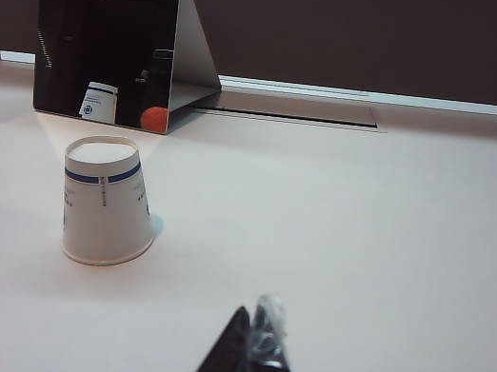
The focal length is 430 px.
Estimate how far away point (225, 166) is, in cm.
51.8
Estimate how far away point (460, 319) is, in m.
0.337
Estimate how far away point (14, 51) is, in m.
0.775
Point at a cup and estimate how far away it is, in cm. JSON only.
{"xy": [108, 221], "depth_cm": 33.8}
